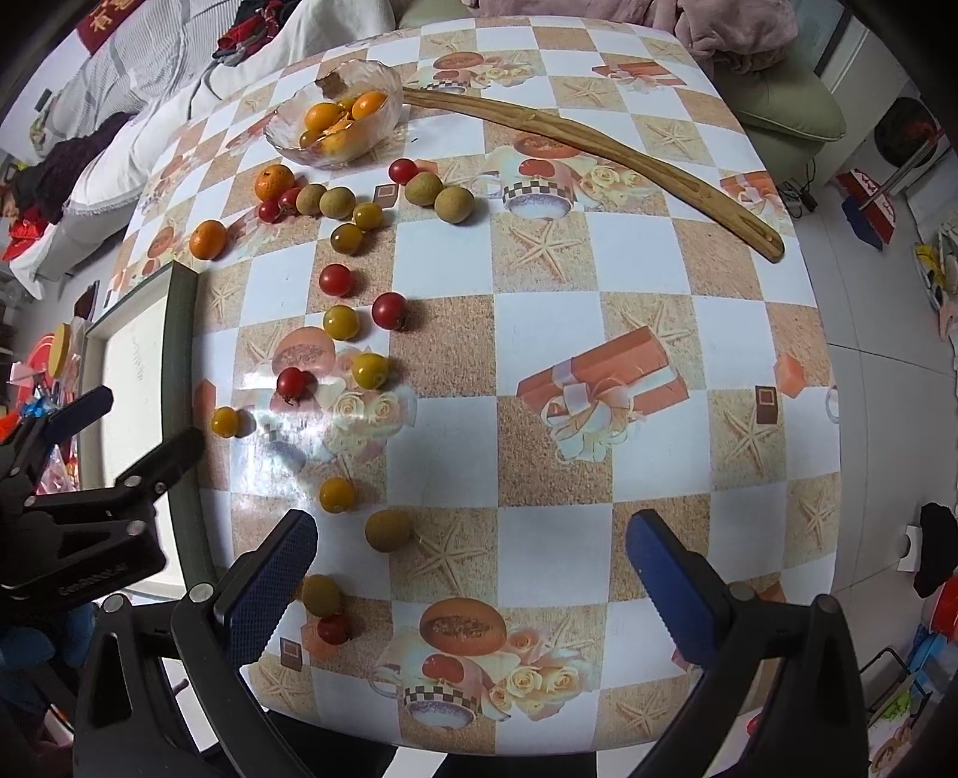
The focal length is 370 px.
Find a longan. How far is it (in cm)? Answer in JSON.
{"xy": [388, 530], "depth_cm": 19.2}
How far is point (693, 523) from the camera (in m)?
0.185
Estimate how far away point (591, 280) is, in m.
0.212
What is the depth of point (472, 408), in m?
0.212
